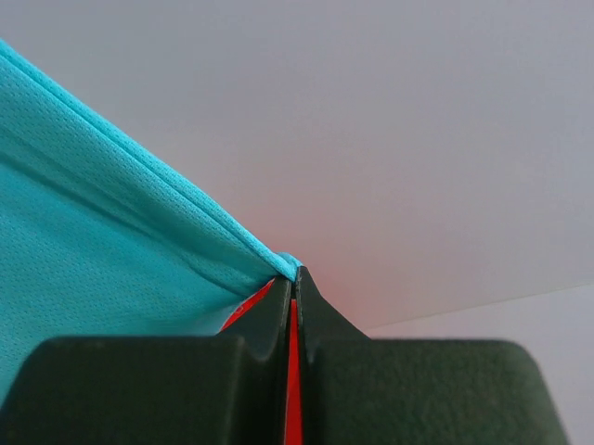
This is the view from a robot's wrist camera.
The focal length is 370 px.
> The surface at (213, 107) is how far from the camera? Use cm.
42.5 cm
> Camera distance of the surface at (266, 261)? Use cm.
12.4 cm
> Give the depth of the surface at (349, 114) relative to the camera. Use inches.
15.2 in
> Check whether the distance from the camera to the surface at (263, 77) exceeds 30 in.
no
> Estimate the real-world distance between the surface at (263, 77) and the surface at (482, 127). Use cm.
22.9 cm
